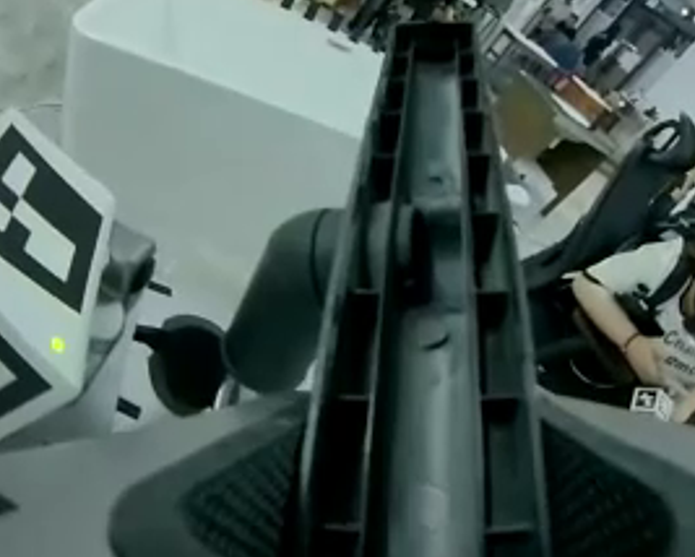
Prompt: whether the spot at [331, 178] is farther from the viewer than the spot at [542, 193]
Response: No

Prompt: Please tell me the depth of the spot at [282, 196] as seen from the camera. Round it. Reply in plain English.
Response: It's 45 inches away.

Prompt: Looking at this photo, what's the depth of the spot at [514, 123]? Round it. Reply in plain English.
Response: Its depth is about 85 inches.

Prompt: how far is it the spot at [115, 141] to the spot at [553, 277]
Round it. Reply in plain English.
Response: I'd say 49 inches.

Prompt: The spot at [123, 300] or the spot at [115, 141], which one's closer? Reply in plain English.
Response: The spot at [123, 300] is closest.

